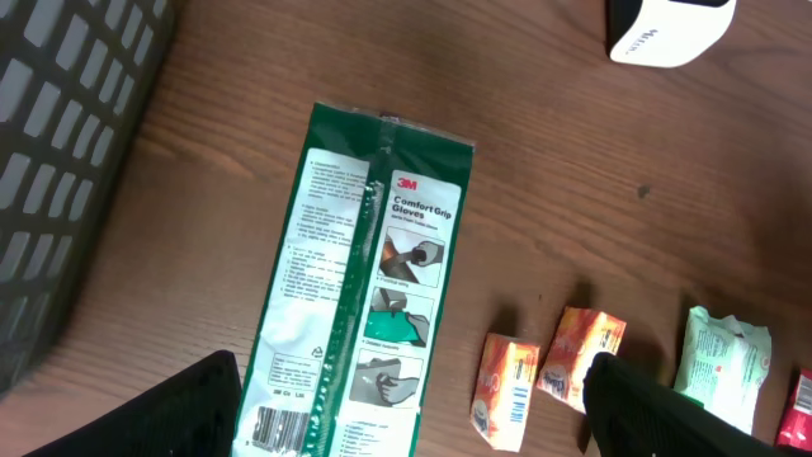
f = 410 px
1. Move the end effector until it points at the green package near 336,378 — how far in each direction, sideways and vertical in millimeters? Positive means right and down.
-53, +163
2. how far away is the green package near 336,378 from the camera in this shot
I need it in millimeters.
307
